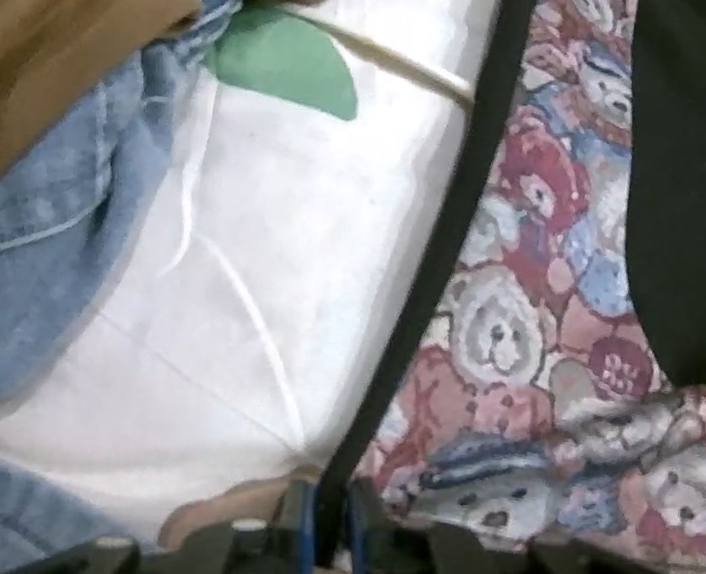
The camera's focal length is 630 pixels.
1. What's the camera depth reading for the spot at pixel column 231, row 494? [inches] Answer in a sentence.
By my estimate, the spot at pixel column 231, row 494 is 6.3 inches from the camera.
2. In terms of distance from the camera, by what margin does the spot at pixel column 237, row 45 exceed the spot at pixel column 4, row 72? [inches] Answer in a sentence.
Along the optical axis, the spot at pixel column 237, row 45 is offset behind the spot at pixel column 4, row 72 by 3.1 inches.
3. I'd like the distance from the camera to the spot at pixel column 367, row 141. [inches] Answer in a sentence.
The scene depth at the spot at pixel column 367, row 141 is 8.3 inches.
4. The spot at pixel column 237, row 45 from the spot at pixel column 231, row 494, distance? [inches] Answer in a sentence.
The straight-line distance between the spot at pixel column 237, row 45 and the spot at pixel column 231, row 494 is 5.9 inches.
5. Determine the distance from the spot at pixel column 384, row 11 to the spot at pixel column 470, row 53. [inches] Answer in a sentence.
As the crow flies, the spot at pixel column 384, row 11 to the spot at pixel column 470, row 53 is 1.5 inches.
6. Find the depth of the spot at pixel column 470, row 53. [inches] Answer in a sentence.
The distance between the lens and the spot at pixel column 470, row 53 is 9.5 inches.
